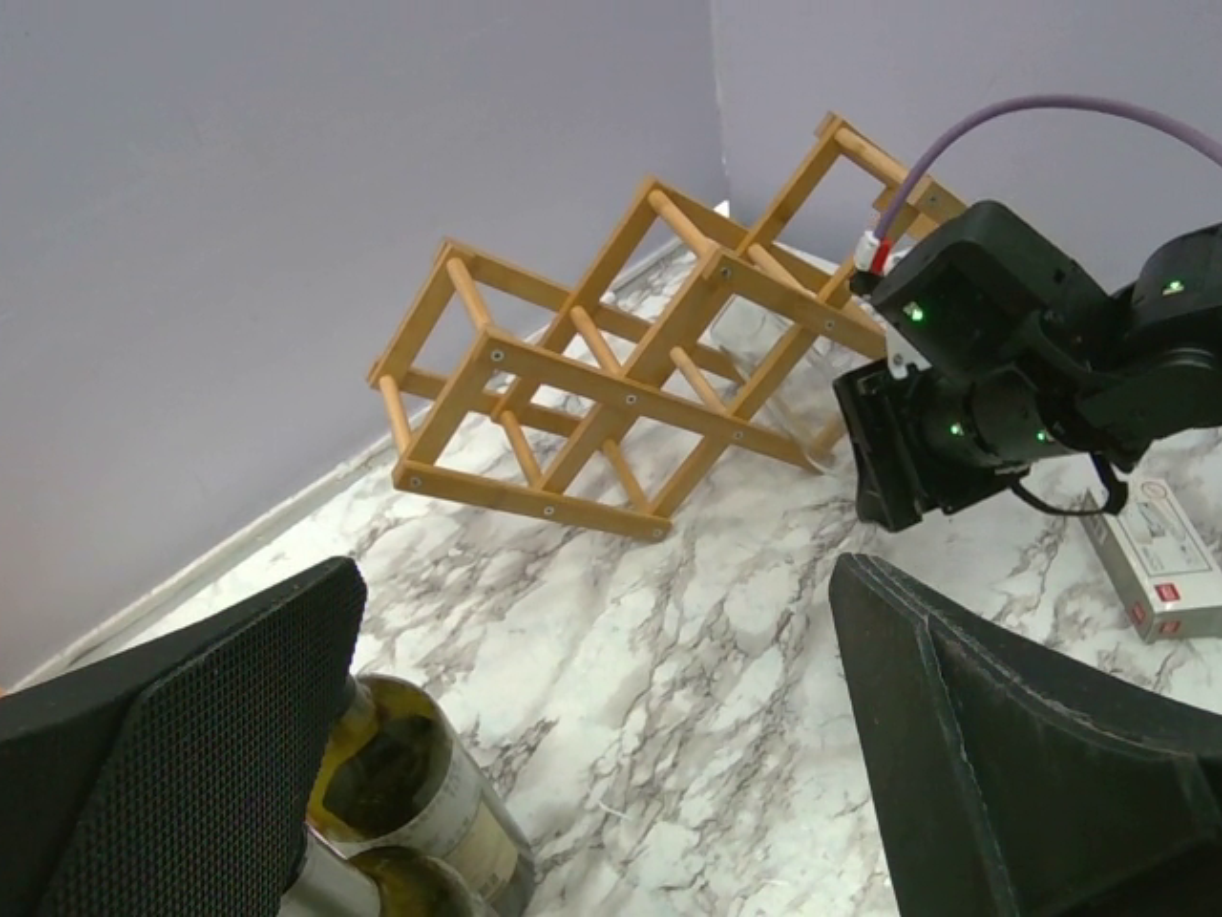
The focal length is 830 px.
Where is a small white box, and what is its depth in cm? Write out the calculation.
Location: (1177, 593)
Edge pixels: (1119, 594), (1202, 543)
Apparent span = √((1202 - 1119)² + (594 - 543)²) = 97 px
Physical span ≈ 6.4 cm
Depth = focal length × physical span / apparent span = 830 × 6.4 / 97 = 54.8 cm
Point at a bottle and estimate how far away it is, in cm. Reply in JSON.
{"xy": [405, 793], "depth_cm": 35.6}
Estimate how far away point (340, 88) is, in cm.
63.7
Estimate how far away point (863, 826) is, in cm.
49.8
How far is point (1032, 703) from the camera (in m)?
0.081
